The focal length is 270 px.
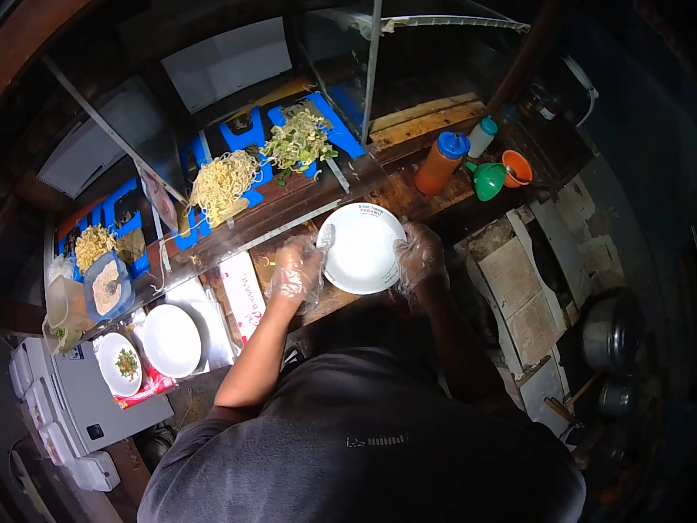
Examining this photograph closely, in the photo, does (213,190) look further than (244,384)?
Yes

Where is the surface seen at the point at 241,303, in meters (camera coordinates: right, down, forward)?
(-0.226, 0.090, 0.533)

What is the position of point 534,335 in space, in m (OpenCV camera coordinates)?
(0.742, 0.292, 0.852)

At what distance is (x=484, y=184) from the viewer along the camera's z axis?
623 millimetres

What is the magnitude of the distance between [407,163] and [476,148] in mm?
217

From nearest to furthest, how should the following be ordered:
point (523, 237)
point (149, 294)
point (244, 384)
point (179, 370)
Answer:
point (244, 384)
point (149, 294)
point (179, 370)
point (523, 237)

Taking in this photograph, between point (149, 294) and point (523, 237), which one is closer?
point (149, 294)

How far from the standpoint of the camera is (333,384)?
0.32m

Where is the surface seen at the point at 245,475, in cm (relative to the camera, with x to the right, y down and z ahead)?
(-7.8, 17.4, 15.3)

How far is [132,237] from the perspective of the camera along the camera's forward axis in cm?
43.0

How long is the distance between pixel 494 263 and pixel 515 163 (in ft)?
1.37

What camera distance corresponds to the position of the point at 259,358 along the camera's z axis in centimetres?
37.3

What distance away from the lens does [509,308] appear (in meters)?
0.88

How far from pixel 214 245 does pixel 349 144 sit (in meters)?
0.33

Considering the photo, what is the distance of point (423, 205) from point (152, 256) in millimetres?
605

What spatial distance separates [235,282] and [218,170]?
9.56 inches

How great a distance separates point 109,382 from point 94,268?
1.106 ft

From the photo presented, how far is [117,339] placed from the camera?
0.47 meters

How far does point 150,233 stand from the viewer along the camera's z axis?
43.7cm

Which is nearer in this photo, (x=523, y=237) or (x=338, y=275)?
(x=338, y=275)

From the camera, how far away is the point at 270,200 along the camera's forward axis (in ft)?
1.53

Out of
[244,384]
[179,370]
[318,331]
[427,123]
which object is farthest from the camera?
[318,331]

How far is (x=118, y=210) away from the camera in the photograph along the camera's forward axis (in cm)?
44.2
